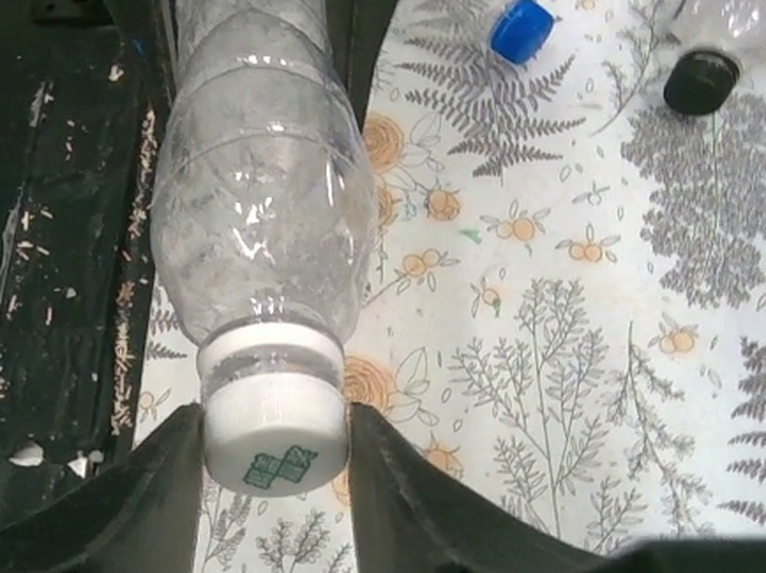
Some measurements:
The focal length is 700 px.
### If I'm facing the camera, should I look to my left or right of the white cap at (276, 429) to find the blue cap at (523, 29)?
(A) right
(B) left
(B)

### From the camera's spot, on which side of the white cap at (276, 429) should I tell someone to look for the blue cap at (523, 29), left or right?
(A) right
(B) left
(A)

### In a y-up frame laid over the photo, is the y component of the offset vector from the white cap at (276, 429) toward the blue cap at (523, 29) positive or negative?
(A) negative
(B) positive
(B)

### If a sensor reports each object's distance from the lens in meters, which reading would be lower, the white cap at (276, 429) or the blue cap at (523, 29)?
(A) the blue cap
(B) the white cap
(B)

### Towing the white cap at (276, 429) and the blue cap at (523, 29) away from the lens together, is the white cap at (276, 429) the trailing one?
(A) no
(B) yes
(B)

